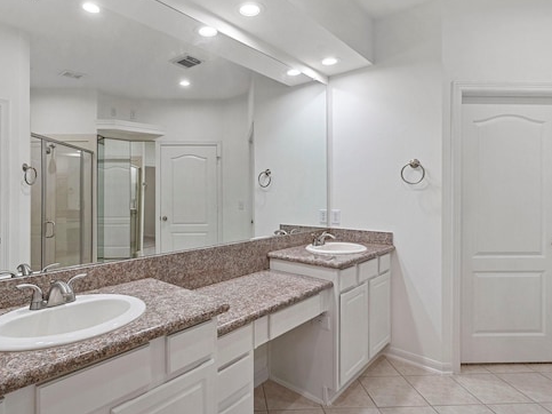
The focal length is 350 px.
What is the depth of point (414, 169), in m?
2.53
